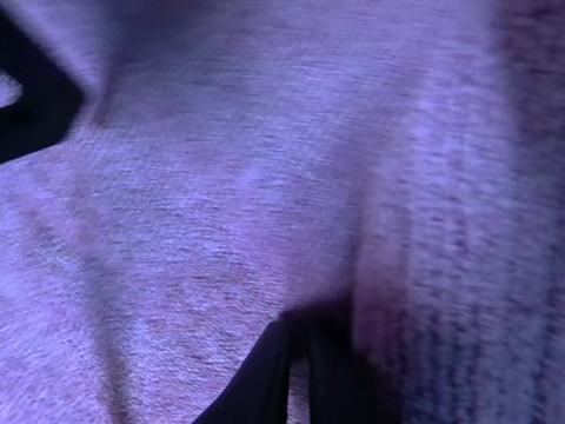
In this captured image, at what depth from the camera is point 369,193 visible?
3.38 inches

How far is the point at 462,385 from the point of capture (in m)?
0.083

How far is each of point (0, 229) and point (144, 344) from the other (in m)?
0.049

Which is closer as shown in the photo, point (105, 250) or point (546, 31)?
point (546, 31)

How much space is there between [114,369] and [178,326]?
2.2 centimetres

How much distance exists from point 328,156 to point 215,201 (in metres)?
0.028

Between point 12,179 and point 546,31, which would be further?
point 12,179

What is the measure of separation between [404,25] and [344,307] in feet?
0.209

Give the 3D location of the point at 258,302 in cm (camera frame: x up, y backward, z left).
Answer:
(-2.1, -9.2, 0.6)

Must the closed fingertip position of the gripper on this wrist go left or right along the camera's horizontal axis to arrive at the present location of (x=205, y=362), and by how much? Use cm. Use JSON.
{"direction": "left", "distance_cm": 2.3}

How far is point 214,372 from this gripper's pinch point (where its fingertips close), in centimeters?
2.1

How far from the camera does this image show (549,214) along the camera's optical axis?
78 mm

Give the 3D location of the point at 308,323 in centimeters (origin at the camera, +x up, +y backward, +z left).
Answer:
(-2.6, -8.9, -0.6)

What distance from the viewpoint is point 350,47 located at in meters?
0.081

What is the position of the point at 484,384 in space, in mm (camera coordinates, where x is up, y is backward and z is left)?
(-38, -82, -45)

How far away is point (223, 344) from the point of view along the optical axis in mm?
94

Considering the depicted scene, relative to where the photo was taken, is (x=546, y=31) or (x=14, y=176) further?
(x=14, y=176)

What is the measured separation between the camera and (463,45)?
0.078m

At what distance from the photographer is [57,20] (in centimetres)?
9.4

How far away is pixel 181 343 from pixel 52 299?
0.120 feet

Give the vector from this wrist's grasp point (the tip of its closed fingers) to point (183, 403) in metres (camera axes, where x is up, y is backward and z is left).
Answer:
(-0.014, -0.002, 0.029)

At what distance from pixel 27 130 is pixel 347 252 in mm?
72

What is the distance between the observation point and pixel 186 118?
0.293ft

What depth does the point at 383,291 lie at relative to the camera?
0.086 m
